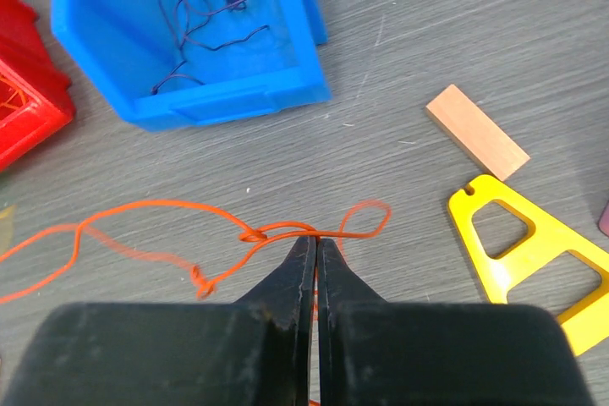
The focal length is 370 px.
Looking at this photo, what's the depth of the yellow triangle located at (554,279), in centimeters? Roughly 24 centimeters from the viewpoint.
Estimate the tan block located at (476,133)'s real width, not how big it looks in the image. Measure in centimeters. My estimate is 3 centimeters.
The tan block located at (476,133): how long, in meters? Looks like 0.08 meters.
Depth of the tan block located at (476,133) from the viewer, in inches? It's about 10 inches away.
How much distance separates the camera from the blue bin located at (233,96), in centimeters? Approximately 25 centimeters.
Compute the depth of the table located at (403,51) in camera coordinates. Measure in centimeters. It's roughly 28 centimeters from the lens.
